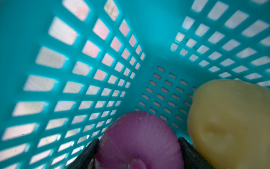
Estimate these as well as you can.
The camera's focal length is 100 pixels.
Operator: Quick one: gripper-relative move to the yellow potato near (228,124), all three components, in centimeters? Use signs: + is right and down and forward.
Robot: +6.3, -3.8, -1.5
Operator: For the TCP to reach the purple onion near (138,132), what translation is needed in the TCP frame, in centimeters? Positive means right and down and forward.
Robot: +0.2, -2.8, -1.1
